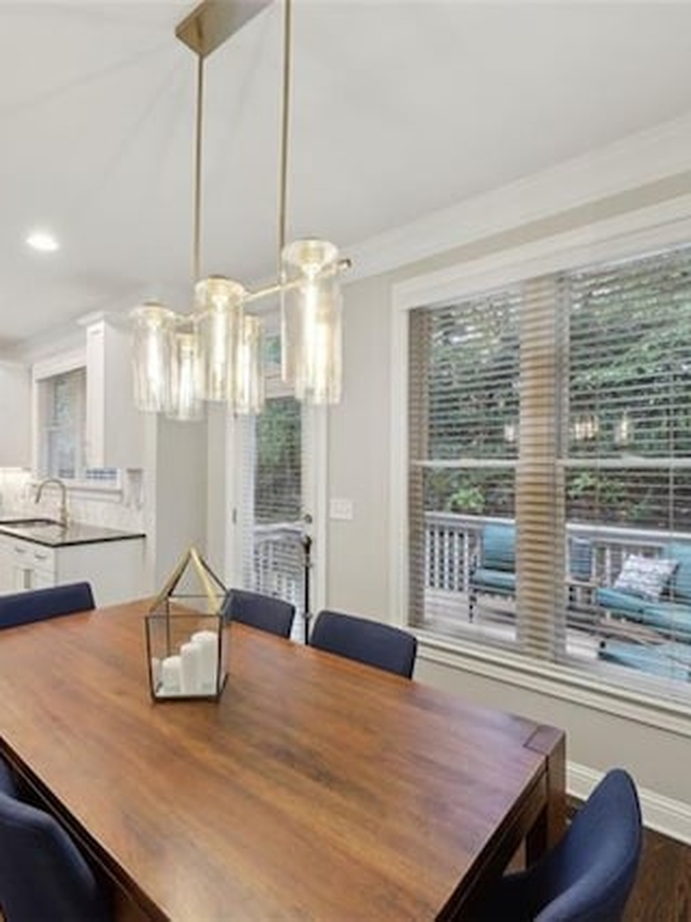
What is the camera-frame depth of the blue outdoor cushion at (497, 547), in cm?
259.6
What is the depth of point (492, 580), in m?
2.607
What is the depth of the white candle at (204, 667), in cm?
148.2
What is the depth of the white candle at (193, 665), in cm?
147.1
